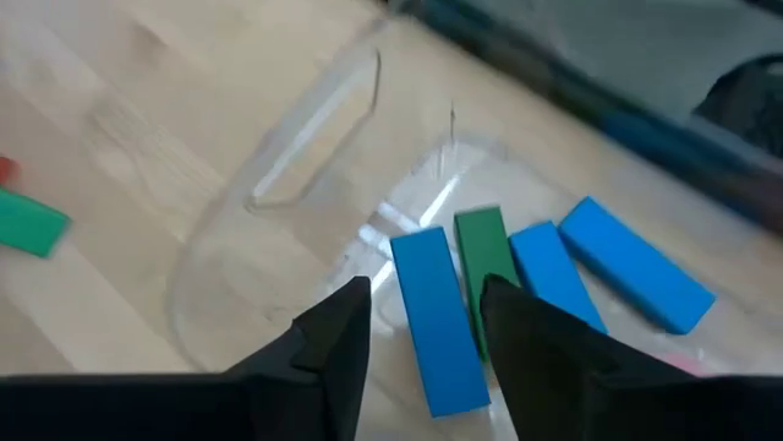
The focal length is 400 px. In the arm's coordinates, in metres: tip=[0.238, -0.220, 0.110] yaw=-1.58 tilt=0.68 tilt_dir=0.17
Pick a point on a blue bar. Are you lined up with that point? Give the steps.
Blue bar: at (447, 354)
Spot straight below the gripper: (443, 315)
Offset right in the picture ≈ 0.001 m
Offset up in the picture ≈ -0.018 m
Picture right, in the arm's axes = (cos(yaw), sin(yaw)) = (cos(-1.58), sin(-1.58)) = (-0.009, -1.000)
Picture up, in the arm's axes = (-sin(yaw), cos(yaw)) = (1.000, -0.009)
Move = offset right × picture right + offset up × picture up = 0.001 × (-0.009, -1.000) + (-0.018) × (1.000, -0.009) = (-0.018, -0.001) m
New position = tip + move = (0.238, -0.220) + (-0.018, -0.001) = (0.220, -0.221) m
Distance to move = √((-0.018)² + (-0.001)²) = 0.018 m
Lined up (within 0.02 m)? 0.018 < 0.02, so yes
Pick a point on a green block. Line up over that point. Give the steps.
Green block: at (33, 224)
Spot straight below the gripper: (443, 315)
Offset right in the picture ≈ -0.254 m
Offset up in the picture ≈ 0.058 m
Picture right, in the arm's axes = (cos(yaw), sin(yaw)) = (cos(-1.58), sin(-1.58)) = (-0.009, -1.000)
Picture up, in the arm's axes = (-sin(yaw), cos(yaw)) = (1.000, -0.009)
Move = offset right × picture right + offset up × picture up = -0.254 × (-0.009, -1.000) + 0.058 × (1.000, -0.009) = (0.060, 0.253) m
New position = tip + move = (0.238, -0.220) + (0.060, 0.253) = (0.298, 0.033) m
Distance to move = √(0.060² + 0.253²) = 0.260 m
Lined up before the move (within 0.02 m)? 0.260 ≥ 0.02, so no
